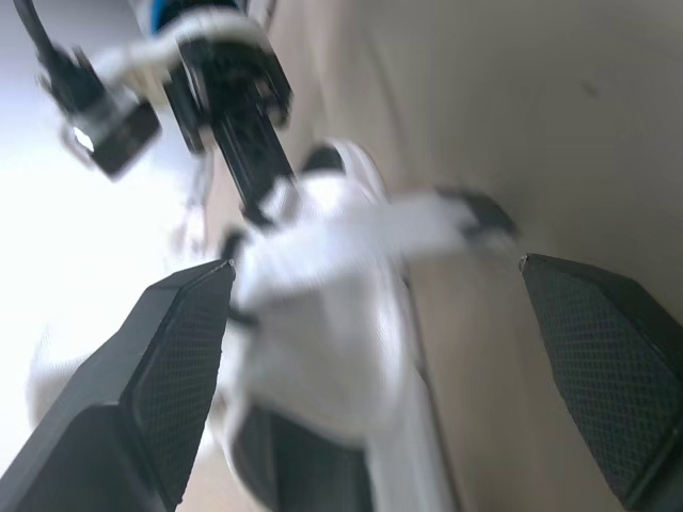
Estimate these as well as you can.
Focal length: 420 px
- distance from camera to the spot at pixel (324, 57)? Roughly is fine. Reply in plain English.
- The distance between the lens and the spot at pixel (324, 57) is 10 in.
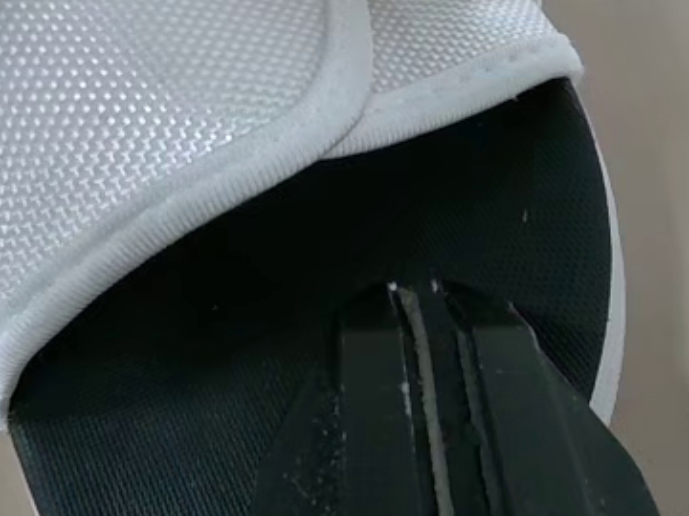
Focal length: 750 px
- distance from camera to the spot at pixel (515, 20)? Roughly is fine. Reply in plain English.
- The distance between the lens and the spot at pixel (515, 20) is 4 in.
